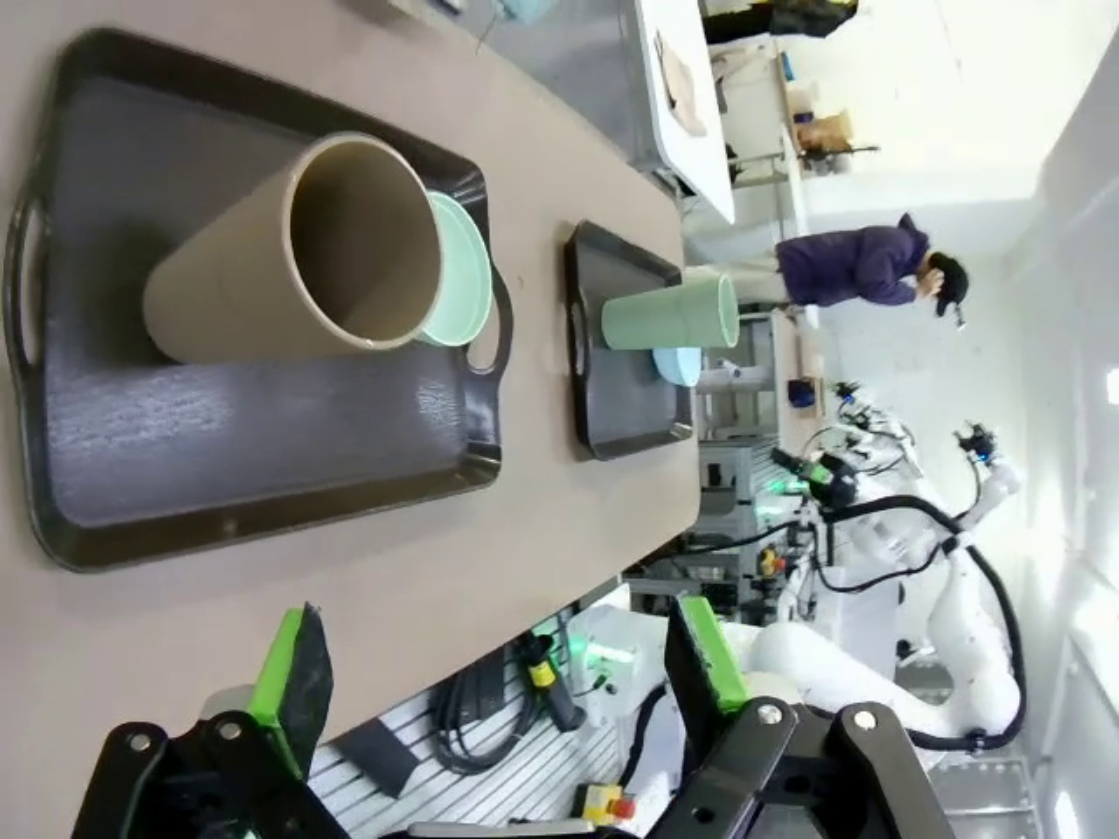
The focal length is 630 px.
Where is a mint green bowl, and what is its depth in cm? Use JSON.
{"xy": [460, 313], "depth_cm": 46.8}
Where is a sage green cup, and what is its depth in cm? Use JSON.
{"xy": [693, 313], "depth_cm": 72.0}
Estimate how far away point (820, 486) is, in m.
1.053
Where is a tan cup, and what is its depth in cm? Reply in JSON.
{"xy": [320, 263], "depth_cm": 31.2}
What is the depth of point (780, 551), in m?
2.465
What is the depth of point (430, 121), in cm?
51.9
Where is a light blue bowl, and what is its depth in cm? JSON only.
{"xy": [677, 366], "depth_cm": 90.7}
